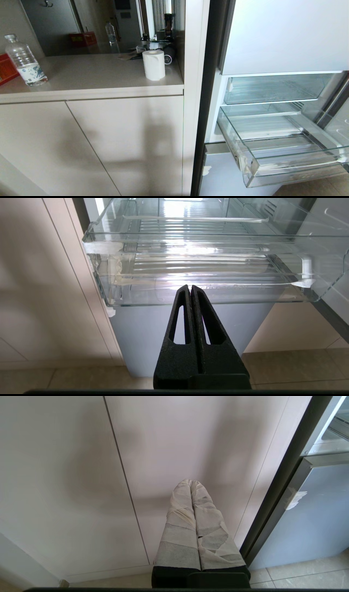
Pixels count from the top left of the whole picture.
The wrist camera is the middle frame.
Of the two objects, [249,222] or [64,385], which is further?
[64,385]

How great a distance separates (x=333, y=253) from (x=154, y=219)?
17.27 inches

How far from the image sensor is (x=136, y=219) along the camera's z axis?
53.1cm

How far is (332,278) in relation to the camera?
0.346 metres

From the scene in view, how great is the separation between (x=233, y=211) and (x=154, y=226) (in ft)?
0.852

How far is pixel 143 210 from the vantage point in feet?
1.698

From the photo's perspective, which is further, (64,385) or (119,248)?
(64,385)

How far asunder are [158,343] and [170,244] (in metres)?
0.599

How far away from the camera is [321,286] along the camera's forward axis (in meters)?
0.369

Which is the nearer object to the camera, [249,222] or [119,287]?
[119,287]

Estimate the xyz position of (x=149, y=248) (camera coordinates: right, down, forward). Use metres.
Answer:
(-0.037, -0.073, 0.264)

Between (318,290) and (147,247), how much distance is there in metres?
0.378

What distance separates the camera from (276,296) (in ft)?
1.224

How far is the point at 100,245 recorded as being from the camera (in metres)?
0.255

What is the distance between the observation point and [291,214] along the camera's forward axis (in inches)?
17.96

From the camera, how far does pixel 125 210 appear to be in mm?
484

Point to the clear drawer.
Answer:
(218, 290)

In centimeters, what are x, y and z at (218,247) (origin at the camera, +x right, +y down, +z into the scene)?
(7.0, -7.7, 27.6)
